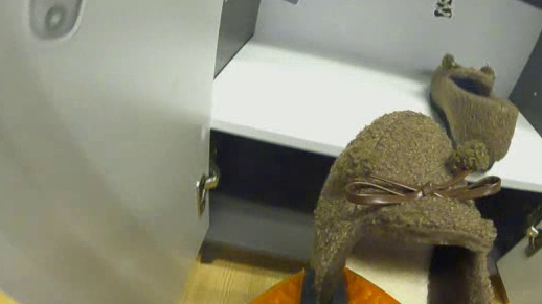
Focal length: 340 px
Is the spot at (310, 287) at a shallower depth than the spot at (344, 48)? Return a boolean. -> true
Depth ordering question: the spot at (197, 104) in front of the spot at (138, 134) relative to the camera? Return a boolean. -> false
For the spot at (285, 90) and the spot at (36, 168), whose distance to the camera is larger? -> the spot at (285, 90)
Estimate the camera's range to the spot at (148, 71). -> 18.6 centimetres
